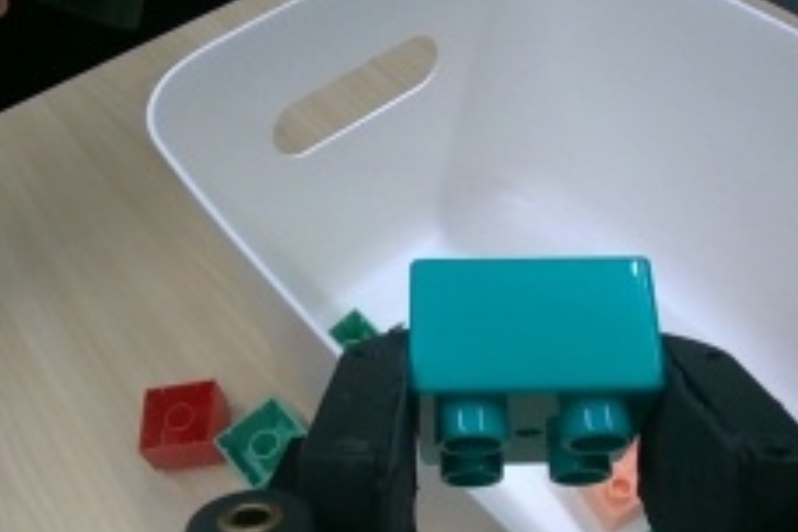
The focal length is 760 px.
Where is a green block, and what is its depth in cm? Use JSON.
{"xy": [257, 439], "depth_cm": 31.7}
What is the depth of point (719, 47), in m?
0.270
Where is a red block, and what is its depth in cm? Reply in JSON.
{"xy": [183, 414], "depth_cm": 33.0}
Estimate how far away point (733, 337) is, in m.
0.341
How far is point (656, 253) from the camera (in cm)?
35.8
